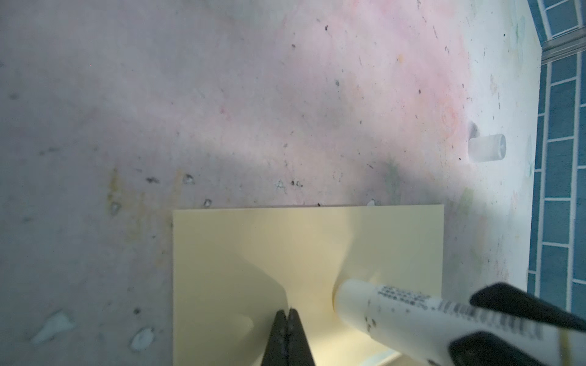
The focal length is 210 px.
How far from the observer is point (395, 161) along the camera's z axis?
0.149 m

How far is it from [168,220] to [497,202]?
405 millimetres

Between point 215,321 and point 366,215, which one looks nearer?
point 215,321

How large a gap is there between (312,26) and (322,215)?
0.302 feet

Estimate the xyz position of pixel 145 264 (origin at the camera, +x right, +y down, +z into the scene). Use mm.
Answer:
(-47, 20, 70)

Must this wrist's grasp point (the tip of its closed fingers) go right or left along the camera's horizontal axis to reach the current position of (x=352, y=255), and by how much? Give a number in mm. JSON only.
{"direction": "right", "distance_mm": 42}

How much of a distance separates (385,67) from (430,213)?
118 mm

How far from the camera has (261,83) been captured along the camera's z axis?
91mm

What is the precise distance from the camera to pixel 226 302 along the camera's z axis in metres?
0.085

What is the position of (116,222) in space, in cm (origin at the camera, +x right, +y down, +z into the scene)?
(-5.4, 0.6, 6.6)

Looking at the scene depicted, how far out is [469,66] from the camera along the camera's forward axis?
0.222 metres

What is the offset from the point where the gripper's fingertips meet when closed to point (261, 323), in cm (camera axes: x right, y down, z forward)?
(-1.0, 0.1, -0.1)

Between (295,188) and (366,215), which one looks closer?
(295,188)

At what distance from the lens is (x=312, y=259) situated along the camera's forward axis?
0.355 feet

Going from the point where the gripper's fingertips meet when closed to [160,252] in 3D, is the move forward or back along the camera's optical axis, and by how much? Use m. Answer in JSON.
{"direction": "back", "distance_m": 0.022}

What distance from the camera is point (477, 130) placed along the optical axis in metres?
0.240

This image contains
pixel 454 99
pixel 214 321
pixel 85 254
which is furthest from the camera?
pixel 454 99

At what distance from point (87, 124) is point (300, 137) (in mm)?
79

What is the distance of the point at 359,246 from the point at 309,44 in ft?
0.361

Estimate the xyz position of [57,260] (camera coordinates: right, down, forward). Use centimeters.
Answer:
(-6.5, 1.6, 5.9)

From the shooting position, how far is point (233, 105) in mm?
85

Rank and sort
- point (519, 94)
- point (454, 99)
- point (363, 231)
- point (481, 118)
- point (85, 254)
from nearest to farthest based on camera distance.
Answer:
1. point (85, 254)
2. point (363, 231)
3. point (454, 99)
4. point (481, 118)
5. point (519, 94)

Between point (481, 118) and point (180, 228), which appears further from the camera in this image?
point (481, 118)

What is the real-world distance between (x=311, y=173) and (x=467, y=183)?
8.79 inches

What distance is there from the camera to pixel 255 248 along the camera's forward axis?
9.1 cm

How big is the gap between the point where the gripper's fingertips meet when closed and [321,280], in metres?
0.029

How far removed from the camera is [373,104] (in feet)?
0.441
